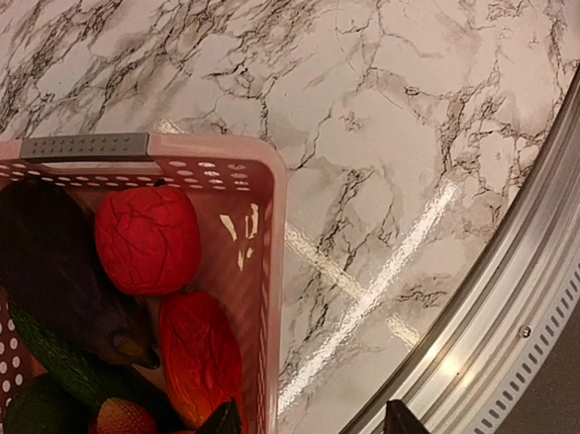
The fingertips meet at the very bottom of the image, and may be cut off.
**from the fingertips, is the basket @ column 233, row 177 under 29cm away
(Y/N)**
Y.

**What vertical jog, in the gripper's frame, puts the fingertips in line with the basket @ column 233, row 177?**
4.7cm up.

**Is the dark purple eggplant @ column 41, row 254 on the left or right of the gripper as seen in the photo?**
Left.

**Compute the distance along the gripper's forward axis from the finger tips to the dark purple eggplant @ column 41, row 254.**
About 6.5cm.

